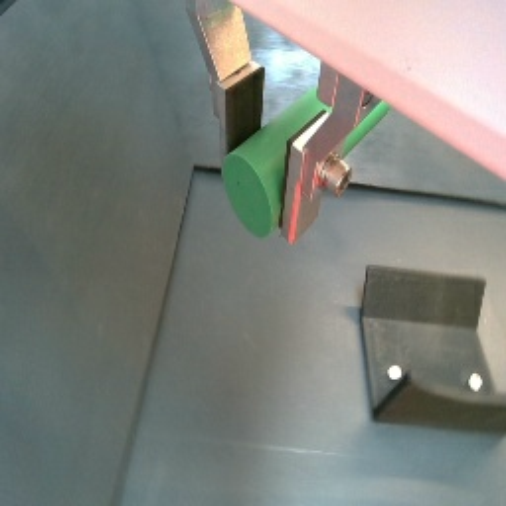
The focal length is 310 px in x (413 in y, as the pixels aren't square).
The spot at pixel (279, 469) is 0.0 centimetres above the table.
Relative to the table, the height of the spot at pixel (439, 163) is 3.1 centimetres.
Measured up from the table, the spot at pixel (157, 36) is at 9.4 centimetres.
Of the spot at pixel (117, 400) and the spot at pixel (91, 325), the spot at pixel (117, 400) is lower.
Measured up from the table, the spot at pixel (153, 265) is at 2.2 centimetres.
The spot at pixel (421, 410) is 3.1 centimetres above the table.
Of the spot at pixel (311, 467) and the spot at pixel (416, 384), the spot at pixel (416, 384) is higher.
